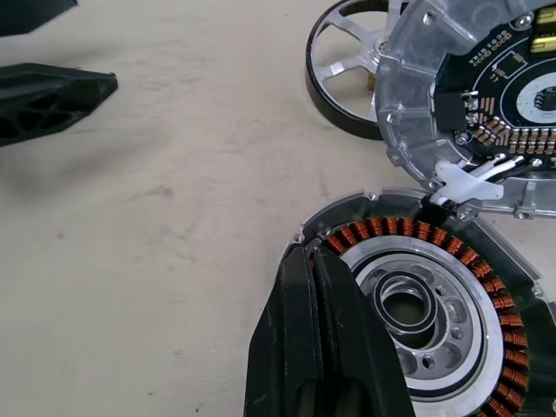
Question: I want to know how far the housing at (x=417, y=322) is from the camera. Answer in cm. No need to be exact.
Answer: Roughly 10 centimetres from the viewpoint.

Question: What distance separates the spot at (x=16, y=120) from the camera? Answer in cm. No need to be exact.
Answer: 13 centimetres, roughly.

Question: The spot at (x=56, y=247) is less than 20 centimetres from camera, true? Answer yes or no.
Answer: yes

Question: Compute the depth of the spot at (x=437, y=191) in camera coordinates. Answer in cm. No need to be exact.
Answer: The camera is 11 centimetres from the spot at (x=437, y=191).

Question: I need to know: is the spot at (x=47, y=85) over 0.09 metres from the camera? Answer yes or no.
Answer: yes

